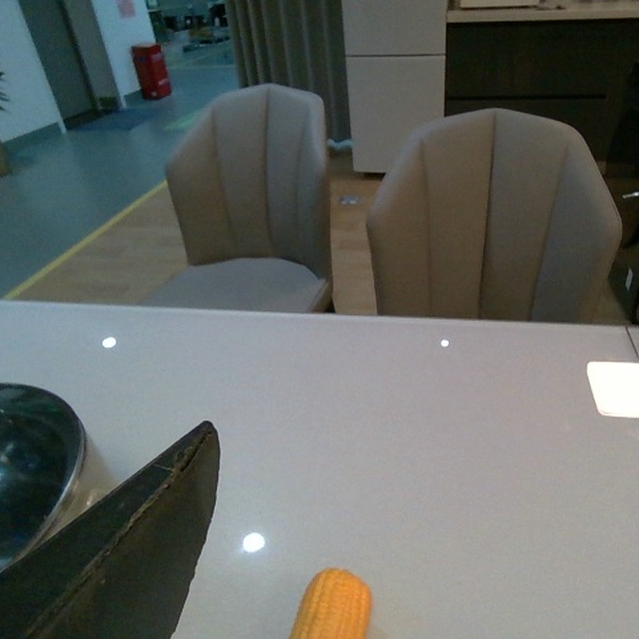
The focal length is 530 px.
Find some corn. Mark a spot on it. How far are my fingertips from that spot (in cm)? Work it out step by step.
Where the fingertips would meet: at (434, 444), depth ≈ 10.0 cm
Corn: at (333, 606), depth ≈ 38.0 cm
Forward = object depth − fingertip depth = 38.0 − 10.0 = 28.0 cm
Right of the fingertips ≈ -5.1 cm
Down from the fingertips ≈ 18.0 cm
Distance = √(forward² + right² + down²) = √(28.0² + (-5.1)² + 18.0²) = 33.7 cm
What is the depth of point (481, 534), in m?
0.489
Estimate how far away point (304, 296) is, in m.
1.478
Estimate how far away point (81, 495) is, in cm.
36.0
